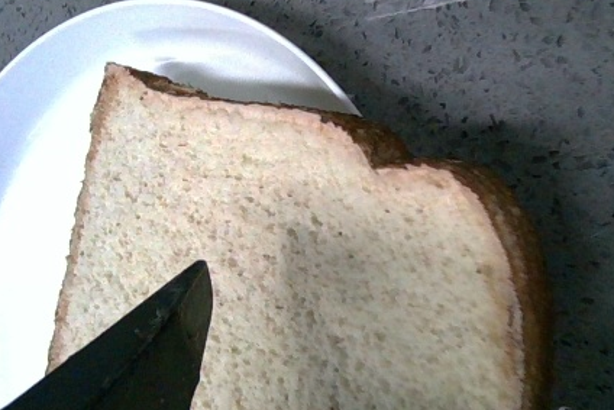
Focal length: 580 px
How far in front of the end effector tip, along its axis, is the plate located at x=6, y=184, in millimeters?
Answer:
Looks like 82mm.
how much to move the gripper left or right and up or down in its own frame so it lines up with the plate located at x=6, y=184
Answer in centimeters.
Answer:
Go 13.6cm left and 3.6cm down.
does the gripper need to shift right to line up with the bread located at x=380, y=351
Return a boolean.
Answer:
false
